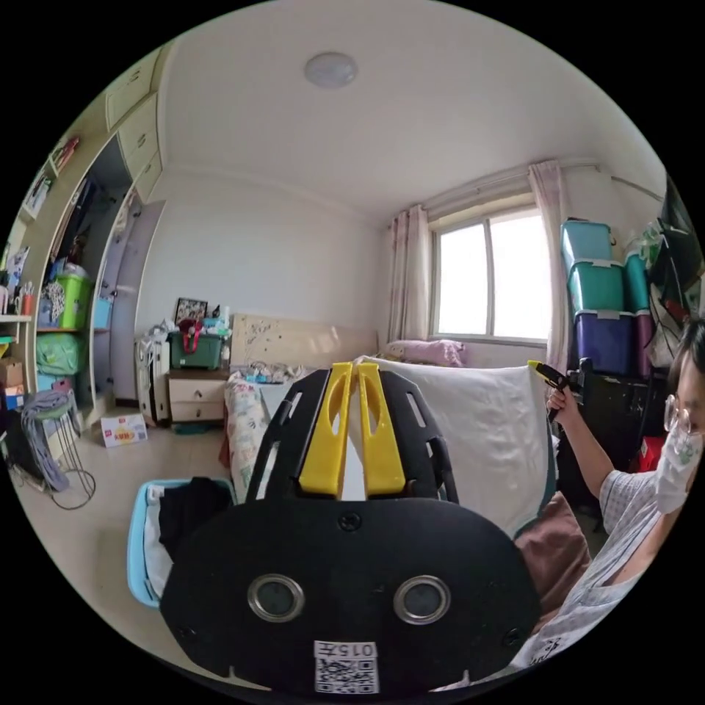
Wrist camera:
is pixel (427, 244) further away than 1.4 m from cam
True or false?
true
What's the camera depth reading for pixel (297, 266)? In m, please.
2.87 m
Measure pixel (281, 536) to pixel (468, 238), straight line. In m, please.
3.70 m
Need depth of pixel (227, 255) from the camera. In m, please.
2.26 m
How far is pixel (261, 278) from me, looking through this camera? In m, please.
2.58 m
